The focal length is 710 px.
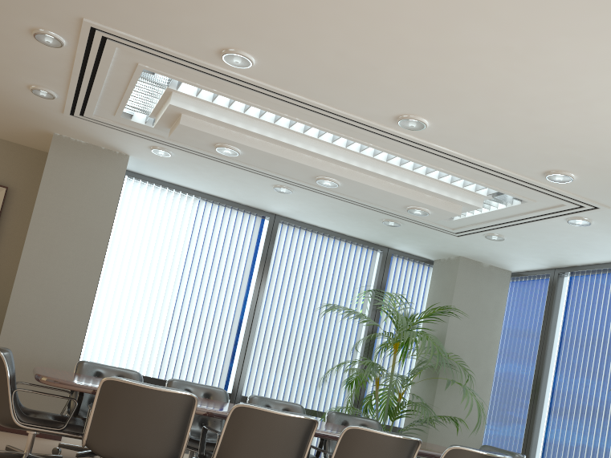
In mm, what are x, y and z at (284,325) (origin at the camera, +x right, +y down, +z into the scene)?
(-261, 1207, 8789)

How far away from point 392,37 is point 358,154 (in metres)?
2.04

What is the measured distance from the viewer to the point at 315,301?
9.02 metres

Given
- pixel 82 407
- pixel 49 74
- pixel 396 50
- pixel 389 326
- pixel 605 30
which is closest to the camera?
pixel 605 30

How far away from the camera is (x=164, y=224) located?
8.37 metres

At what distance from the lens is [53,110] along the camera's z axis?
6.58m

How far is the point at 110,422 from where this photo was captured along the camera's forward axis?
4.40 m

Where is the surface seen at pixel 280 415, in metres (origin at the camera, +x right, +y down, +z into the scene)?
(-0.17, 1.24, 4.65)

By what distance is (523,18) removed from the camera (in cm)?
364

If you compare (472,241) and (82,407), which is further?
(472,241)

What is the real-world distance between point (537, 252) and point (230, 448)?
473 cm

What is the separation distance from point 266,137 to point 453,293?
4.06 m

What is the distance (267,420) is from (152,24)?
8.70ft

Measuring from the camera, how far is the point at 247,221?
8782 mm

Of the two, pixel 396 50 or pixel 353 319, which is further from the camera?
pixel 353 319

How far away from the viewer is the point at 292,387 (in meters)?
8.70

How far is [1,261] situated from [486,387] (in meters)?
6.00

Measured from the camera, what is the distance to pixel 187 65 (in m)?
4.96

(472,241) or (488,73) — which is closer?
(488,73)

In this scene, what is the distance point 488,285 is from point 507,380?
123cm

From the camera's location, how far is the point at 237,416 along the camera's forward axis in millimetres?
4647

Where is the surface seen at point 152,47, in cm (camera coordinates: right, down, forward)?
(-102, -120, 480)

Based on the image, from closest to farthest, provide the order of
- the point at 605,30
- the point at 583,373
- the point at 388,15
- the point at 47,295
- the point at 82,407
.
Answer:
the point at 605,30
the point at 388,15
the point at 82,407
the point at 47,295
the point at 583,373
